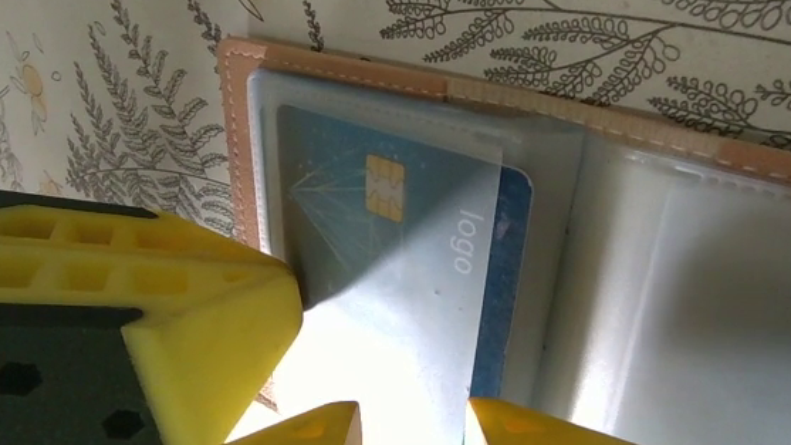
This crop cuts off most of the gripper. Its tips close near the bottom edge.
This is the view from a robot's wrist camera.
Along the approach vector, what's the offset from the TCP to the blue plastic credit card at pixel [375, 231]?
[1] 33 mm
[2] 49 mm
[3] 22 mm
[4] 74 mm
[3]

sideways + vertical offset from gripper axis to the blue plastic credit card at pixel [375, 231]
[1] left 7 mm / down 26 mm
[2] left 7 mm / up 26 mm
[2]

